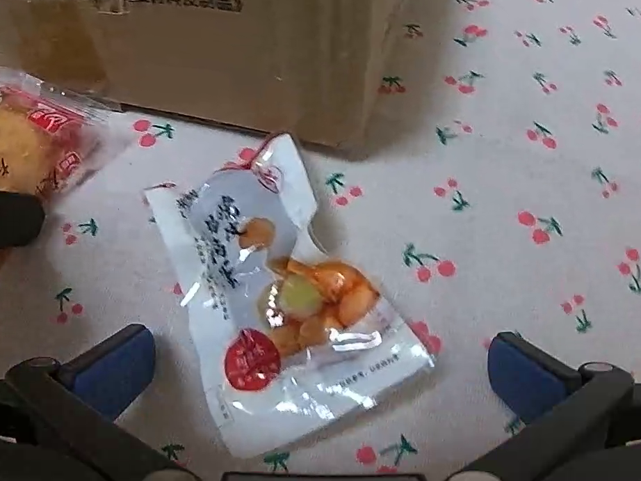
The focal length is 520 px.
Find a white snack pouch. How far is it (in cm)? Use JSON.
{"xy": [300, 344], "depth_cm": 14.2}
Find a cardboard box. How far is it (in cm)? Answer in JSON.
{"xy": [250, 39], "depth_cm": 14.9}
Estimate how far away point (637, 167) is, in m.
0.194
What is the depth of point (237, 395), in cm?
14.1
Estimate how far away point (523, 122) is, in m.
0.203
